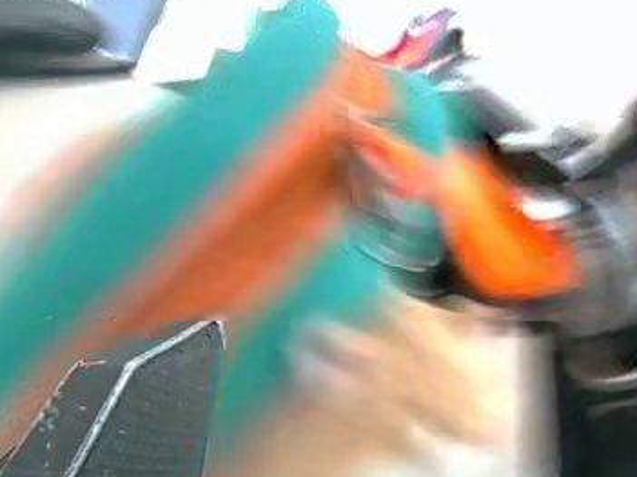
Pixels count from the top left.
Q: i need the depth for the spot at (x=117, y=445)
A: Close to 7 centimeters.
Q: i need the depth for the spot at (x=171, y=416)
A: Close to 8 centimeters.
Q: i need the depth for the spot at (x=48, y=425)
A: Close to 7 centimeters.
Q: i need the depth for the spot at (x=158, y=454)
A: Close to 8 centimeters.
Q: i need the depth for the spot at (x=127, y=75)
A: Close to 85 centimeters.
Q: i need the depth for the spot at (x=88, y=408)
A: Close to 7 centimeters.
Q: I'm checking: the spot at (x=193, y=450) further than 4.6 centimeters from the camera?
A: Yep
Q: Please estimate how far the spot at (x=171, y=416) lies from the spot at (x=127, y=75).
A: Best guess: 82 centimeters.
